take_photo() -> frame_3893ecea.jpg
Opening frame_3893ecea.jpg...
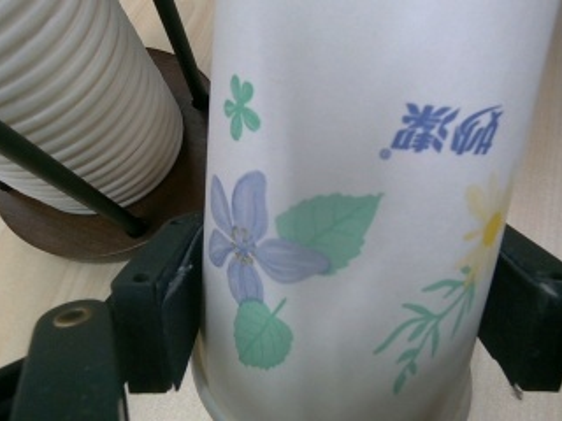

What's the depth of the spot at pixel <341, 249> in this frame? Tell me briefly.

It's roughly 5.0 cm from the lens.

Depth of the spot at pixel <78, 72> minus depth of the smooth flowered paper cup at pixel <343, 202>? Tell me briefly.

5.7 cm behind.

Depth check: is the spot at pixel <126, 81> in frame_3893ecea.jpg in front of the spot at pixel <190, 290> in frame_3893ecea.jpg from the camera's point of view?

No

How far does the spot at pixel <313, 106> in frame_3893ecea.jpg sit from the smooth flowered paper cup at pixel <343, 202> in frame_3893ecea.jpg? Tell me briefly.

It comes to 1.2 cm.

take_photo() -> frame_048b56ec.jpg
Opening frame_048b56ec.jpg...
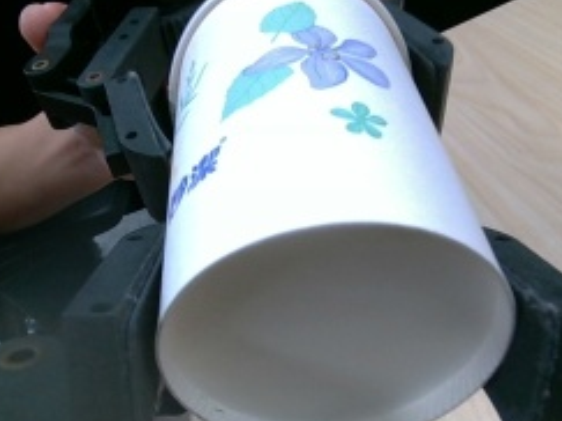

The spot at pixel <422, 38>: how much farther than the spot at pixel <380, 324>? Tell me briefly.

Roughly 7.2 cm farther from the camera.

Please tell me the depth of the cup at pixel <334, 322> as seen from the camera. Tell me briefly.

Depth: 6.4 cm.

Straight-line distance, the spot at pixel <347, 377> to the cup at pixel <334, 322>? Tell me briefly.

Estimated: 1.2 cm.

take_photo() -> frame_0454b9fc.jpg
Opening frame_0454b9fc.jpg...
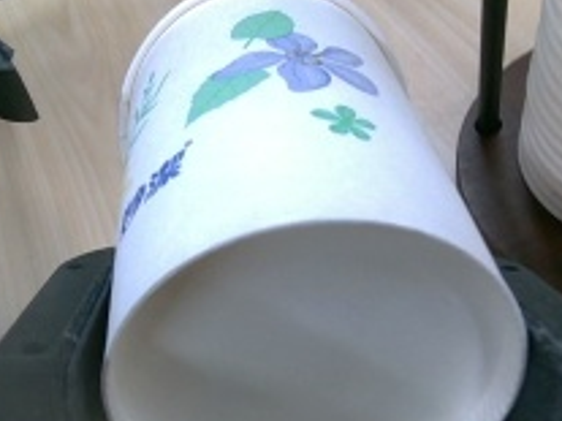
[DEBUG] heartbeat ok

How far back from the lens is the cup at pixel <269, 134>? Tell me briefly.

Estimated at 6.5 cm.

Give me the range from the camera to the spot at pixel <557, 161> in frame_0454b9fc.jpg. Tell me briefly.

16.8 cm.

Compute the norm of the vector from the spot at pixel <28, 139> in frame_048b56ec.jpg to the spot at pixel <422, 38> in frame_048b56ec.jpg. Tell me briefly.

It's about 32.4 cm.

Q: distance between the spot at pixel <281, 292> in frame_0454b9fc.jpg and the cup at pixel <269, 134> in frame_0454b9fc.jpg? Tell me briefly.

Around 1.8 cm.

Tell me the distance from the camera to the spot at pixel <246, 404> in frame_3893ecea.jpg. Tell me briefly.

I'd say 6.4 cm.

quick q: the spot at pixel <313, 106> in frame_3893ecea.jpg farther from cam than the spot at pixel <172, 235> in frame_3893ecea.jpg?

No

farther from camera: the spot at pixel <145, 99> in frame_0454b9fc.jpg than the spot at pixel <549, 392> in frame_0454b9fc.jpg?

Yes

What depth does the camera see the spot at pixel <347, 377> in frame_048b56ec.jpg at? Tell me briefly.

It's roughly 7.1 cm from the lens.

